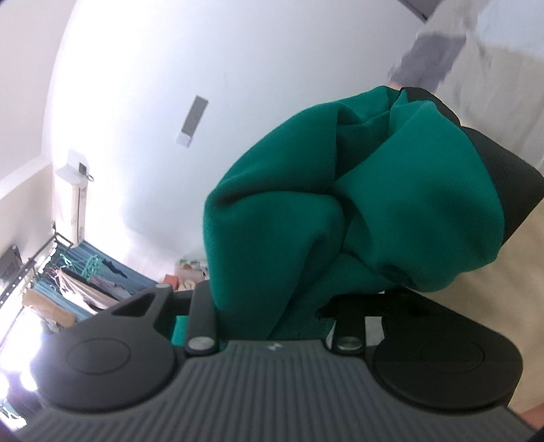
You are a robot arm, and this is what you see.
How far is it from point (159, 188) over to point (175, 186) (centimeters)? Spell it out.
fifteen centimetres
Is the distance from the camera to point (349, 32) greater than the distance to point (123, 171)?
no
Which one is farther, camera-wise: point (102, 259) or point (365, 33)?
point (102, 259)
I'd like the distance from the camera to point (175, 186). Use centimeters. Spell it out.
one hundred eighty-three centimetres
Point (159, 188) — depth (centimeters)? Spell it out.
one hundred eighty-four centimetres
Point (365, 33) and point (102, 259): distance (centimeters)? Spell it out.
two hundred sixty-three centimetres
